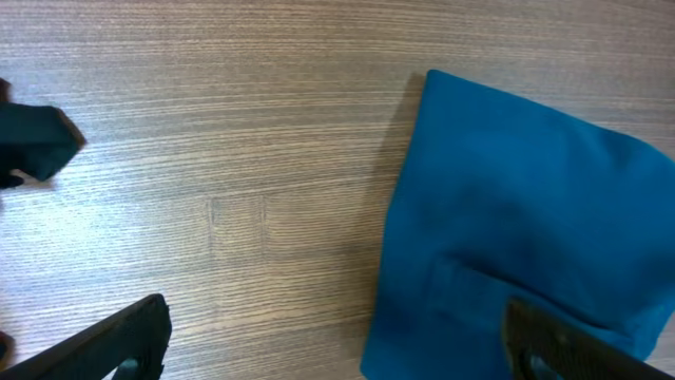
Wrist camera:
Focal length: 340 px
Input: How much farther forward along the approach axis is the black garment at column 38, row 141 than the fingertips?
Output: 0.126 metres along the approach axis.
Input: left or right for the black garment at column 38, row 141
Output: I'm going with left.
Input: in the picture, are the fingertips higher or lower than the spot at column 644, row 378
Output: In the picture, the fingertips appear higher than the spot at column 644, row 378.
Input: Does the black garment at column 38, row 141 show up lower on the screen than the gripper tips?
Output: No.
